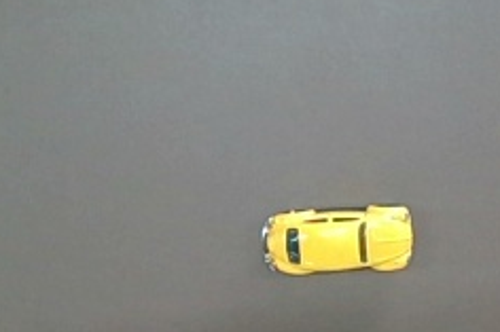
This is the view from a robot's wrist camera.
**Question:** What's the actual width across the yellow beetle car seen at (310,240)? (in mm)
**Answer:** roughly 45 mm

